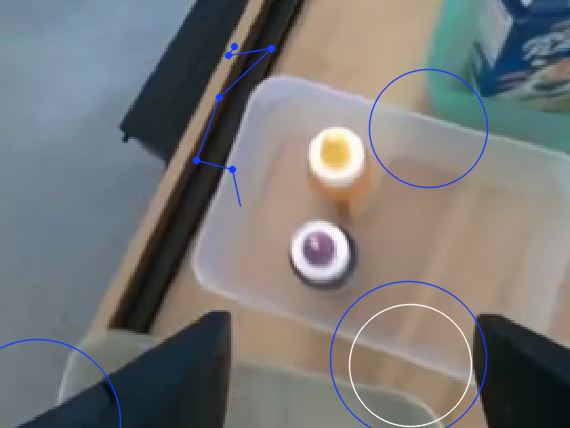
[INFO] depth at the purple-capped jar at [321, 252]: 263mm
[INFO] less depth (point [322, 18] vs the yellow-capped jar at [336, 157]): the yellow-capped jar at [336, 157]
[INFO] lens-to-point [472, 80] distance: 338mm
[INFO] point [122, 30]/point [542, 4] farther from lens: point [122, 30]
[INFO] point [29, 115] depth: 1350mm
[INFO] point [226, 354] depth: 97mm
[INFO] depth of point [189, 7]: 1340mm
